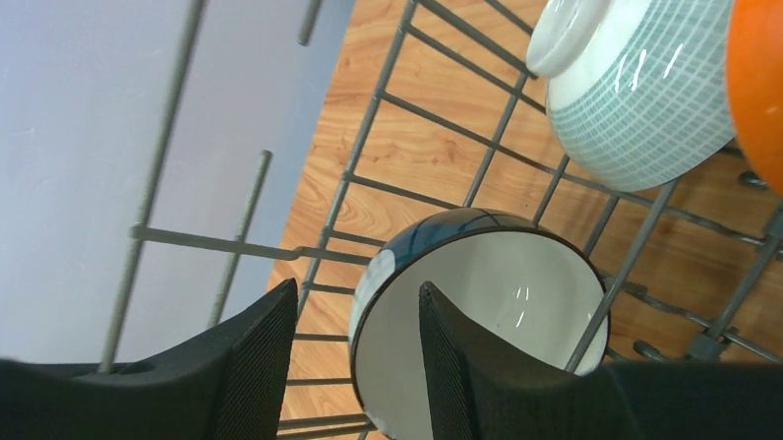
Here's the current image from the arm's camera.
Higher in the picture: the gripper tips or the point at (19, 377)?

The gripper tips.

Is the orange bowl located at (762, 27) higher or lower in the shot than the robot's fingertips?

Higher.

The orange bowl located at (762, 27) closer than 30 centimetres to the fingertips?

Yes.

